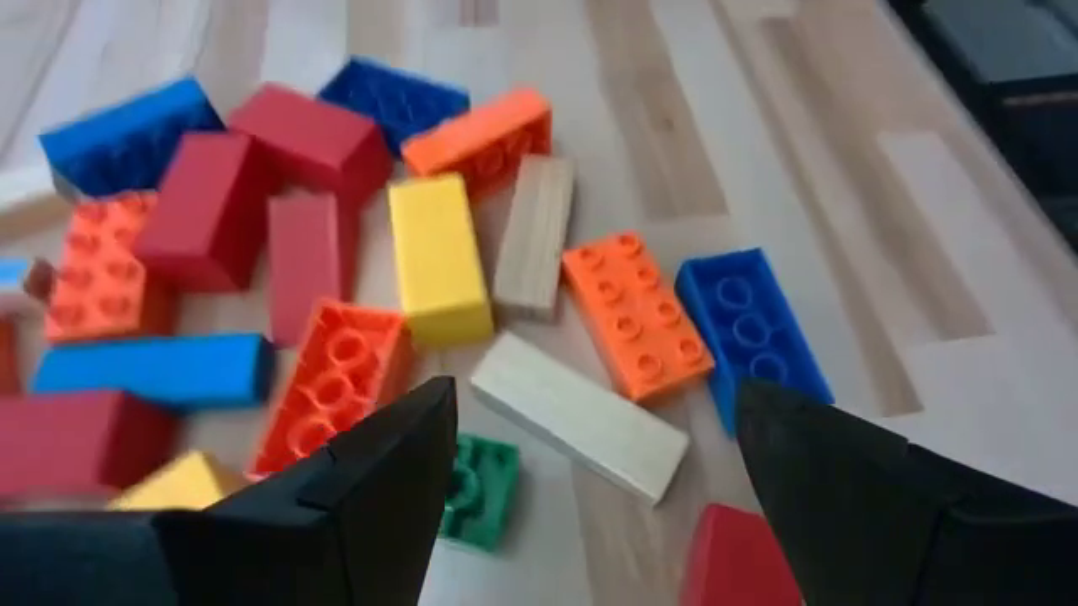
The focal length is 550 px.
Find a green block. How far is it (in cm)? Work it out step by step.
Pixel: (475, 482)
Opposite edges: (471, 546), (492, 440)
Apparent span = sqrt((492 - 471)**2 + (546 - 440)**2) = 108 px
Physical span ~ 3.1 cm
Depth = focal length * physical span / apparent span = 550 * 3.1 / 108 = 15.8 cm
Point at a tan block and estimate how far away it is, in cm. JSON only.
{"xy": [575, 414], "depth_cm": 18.5}
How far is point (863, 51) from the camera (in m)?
0.303
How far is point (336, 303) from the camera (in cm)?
19.4
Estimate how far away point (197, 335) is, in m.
0.213
